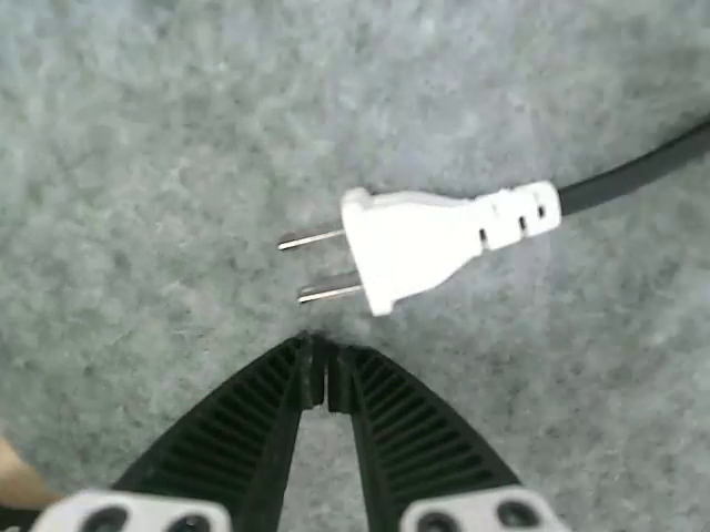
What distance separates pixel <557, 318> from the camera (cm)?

It's roughly 11.7 cm from the lens.

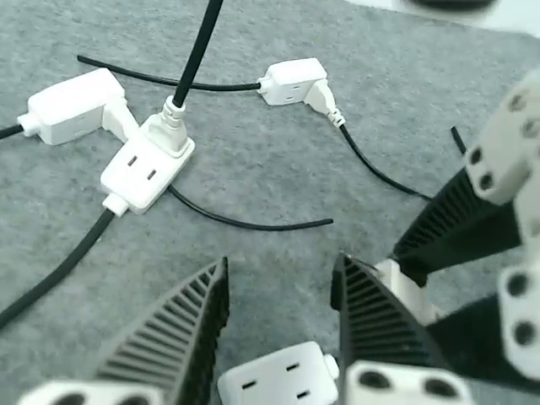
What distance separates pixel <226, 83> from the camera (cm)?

It's roughly 27.3 cm from the lens.

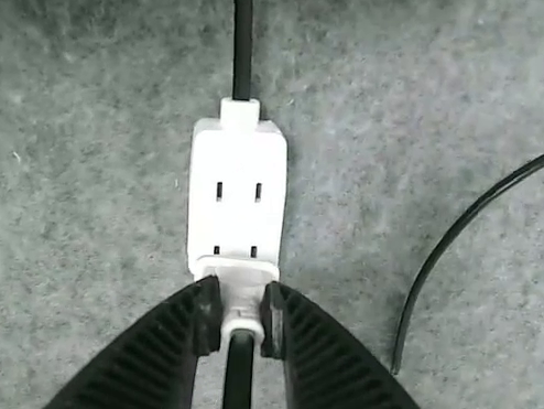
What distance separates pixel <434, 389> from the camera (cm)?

It's roughly 21.6 cm from the lens.

